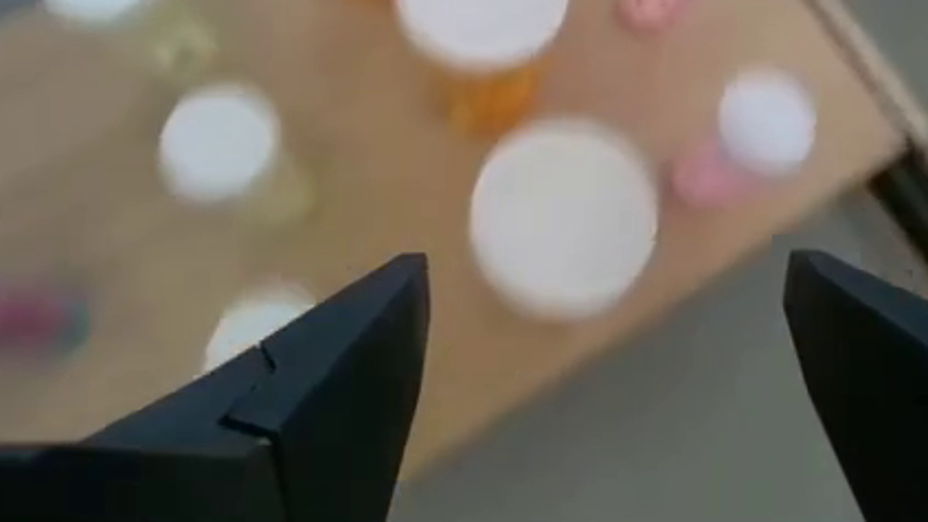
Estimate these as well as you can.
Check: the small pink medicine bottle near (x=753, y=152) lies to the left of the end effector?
No.
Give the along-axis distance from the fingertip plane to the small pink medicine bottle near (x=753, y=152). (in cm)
That'd be 8.0 centimeters.
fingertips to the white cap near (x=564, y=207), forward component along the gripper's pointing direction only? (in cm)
6.5 centimeters forward.
